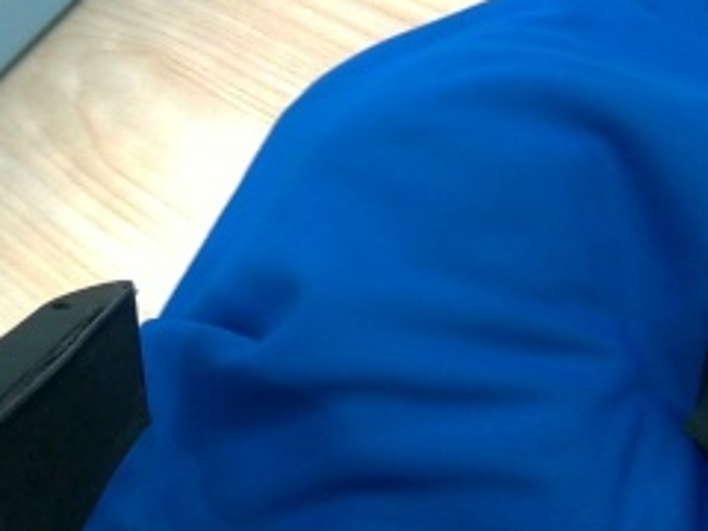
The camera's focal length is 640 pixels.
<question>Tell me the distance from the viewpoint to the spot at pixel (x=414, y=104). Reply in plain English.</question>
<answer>About 0.090 m from the camera.</answer>
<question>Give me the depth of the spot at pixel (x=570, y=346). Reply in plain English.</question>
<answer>Depth: 0.090 m.</answer>
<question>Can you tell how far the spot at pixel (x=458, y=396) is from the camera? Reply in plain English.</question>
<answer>Somewhere near 0.087 m.</answer>
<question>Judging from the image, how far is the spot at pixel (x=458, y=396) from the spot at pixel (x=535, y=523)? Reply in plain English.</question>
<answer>I'd say 0.019 m.</answer>
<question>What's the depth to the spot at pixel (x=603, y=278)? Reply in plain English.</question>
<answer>Its depth is about 0.093 m.</answer>
